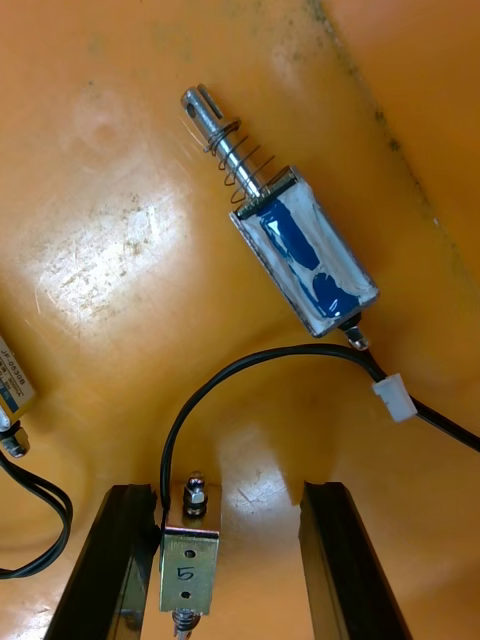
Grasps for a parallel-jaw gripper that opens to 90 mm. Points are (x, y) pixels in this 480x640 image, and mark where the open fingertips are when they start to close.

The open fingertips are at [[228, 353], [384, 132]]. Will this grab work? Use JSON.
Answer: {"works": true}

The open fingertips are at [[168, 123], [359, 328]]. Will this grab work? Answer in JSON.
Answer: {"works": false, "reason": "blocked"}

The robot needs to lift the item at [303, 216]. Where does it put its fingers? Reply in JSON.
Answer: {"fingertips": [[203, 270], [361, 164]]}

